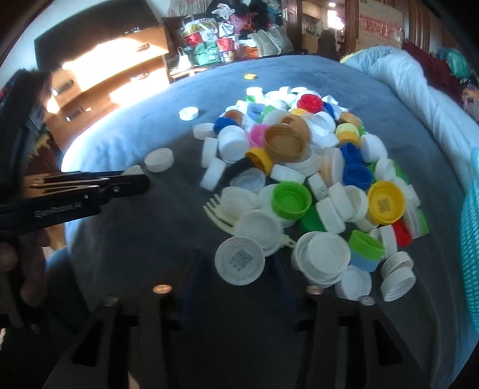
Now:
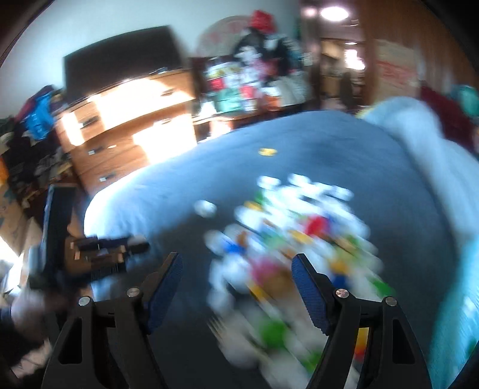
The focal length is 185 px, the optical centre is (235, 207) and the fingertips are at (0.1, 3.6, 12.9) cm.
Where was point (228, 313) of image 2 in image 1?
[226, 185]
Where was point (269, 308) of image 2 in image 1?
[277, 172]
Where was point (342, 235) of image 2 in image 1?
[342, 113]
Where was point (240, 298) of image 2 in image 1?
[239, 167]
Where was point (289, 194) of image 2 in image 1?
[279, 93]
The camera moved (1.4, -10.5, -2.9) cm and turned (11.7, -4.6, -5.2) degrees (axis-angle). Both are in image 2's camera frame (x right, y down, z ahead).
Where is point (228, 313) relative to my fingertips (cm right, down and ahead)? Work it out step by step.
Match in image 1: (226, 185)
Lens distortion: too large to triangulate
Depth by eye ≈ 18.2 cm
Right of the camera ≈ -0.8 cm
Down from the camera ≈ 11.9 cm
Offset = (right, down, depth) - fingertips = (-0.8, 11.9, 18.2) - (0.1, 3.6, 12.9) = (-0.9, 8.3, 5.3) cm
If I closed now, would that point be between the fingertips? no
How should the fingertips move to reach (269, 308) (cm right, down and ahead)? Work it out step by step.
Match in image 1: (277, 172)
Lens distortion: too large to triangulate
Depth by eye ≈ 17.8 cm
Right of the camera ≈ 3.7 cm
Down from the camera ≈ 11.2 cm
Offset = (right, down, depth) - fingertips = (3.7, 11.2, 17.8) - (0.1, 3.6, 12.9) = (3.6, 7.6, 4.9) cm
If I closed now, would that point be between the fingertips? no
